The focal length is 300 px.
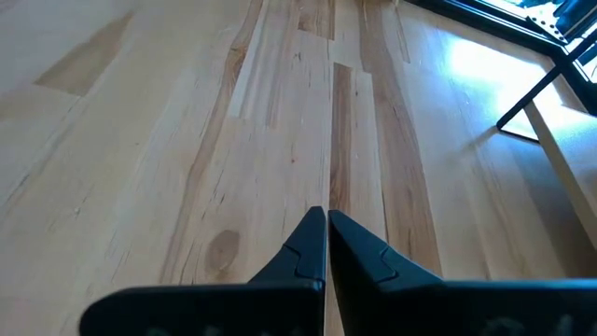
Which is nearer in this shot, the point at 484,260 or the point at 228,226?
the point at 228,226

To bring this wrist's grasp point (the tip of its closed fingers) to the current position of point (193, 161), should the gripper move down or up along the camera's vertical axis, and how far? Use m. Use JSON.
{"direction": "up", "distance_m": 0.024}

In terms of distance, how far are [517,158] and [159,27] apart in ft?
1.258

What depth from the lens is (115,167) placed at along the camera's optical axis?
0.611ft

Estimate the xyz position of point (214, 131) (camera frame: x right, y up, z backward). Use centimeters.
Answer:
(-6.7, 2.9, -22.4)

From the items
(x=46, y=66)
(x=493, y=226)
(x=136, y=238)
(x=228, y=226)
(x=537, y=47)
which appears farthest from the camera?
(x=537, y=47)

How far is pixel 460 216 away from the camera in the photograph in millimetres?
252

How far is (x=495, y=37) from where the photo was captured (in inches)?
19.80

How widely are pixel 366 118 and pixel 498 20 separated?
404 mm

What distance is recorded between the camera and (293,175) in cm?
22.4

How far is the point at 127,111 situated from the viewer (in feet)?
0.693

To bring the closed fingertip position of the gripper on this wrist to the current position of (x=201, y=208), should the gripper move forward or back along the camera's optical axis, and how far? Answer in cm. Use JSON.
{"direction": "forward", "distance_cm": 8.0}

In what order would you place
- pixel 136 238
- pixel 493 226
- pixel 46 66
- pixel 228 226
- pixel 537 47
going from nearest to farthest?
pixel 136 238, pixel 228 226, pixel 46 66, pixel 493 226, pixel 537 47

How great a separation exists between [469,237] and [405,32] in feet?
0.973

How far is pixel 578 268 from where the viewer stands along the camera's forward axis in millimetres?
260

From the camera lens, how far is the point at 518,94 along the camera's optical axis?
0.411 m

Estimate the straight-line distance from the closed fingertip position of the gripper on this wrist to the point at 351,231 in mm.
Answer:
26

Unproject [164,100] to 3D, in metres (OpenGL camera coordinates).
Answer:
(-0.105, 0.052, -0.226)

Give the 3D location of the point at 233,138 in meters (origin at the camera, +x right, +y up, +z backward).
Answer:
(-0.053, 0.023, -0.226)

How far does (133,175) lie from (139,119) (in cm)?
4.7

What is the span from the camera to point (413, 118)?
307 mm

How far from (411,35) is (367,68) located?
0.437ft

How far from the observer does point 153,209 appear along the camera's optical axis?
0.589 ft

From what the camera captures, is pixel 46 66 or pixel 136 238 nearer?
pixel 136 238

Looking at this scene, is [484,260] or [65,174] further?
[484,260]

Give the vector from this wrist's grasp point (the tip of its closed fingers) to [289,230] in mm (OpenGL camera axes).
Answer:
(-20, -21, -90)
